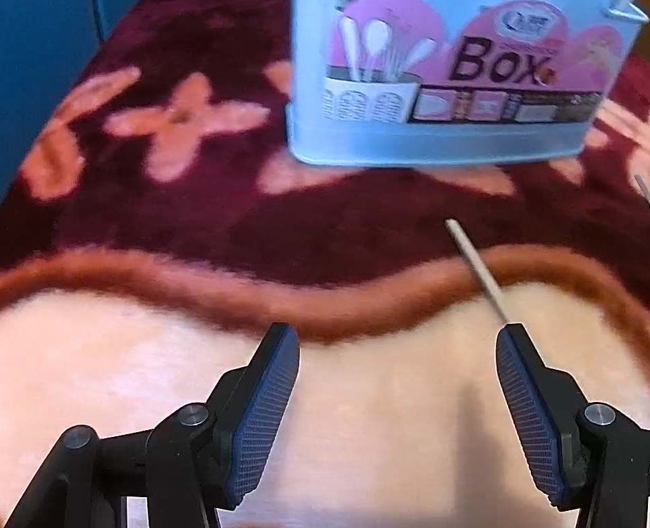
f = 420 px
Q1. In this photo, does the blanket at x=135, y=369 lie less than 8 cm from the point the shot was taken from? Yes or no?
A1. no

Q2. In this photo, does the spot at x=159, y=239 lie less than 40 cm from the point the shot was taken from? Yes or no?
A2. yes

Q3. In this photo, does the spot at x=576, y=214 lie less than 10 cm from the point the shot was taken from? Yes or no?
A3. no

